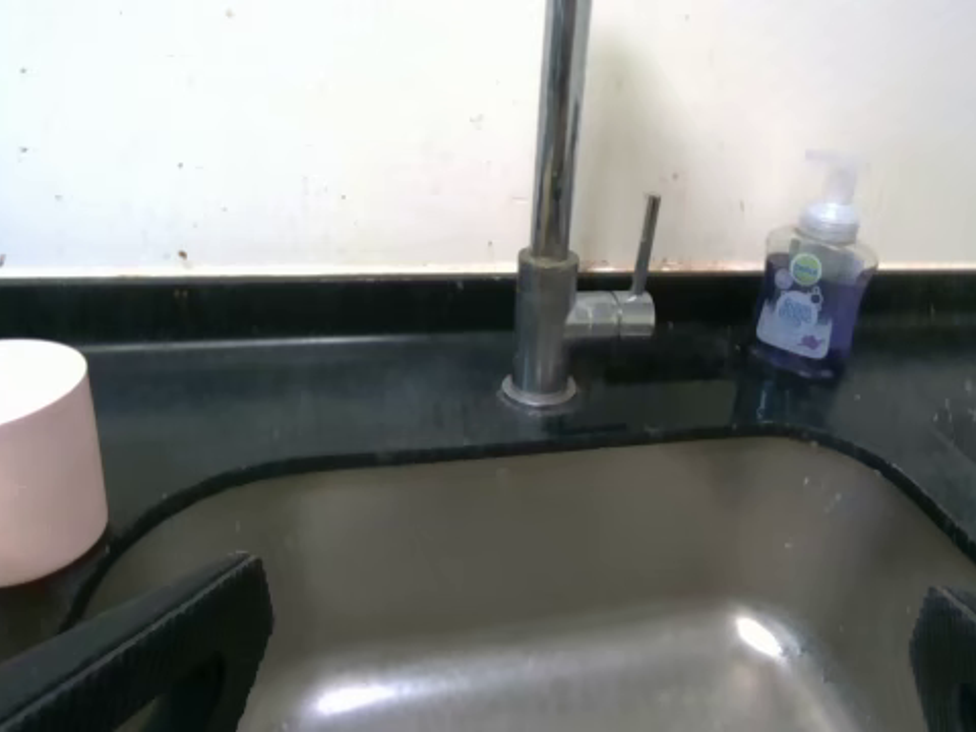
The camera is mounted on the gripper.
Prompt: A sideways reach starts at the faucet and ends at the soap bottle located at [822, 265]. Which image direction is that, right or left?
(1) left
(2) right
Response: (2)

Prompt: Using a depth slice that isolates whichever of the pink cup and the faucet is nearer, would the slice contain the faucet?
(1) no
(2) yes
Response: (1)

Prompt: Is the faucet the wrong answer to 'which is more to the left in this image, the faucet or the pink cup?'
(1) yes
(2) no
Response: (1)

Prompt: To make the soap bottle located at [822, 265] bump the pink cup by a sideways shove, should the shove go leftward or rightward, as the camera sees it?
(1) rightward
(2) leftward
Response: (2)

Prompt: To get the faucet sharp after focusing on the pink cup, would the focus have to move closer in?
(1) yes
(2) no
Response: (2)

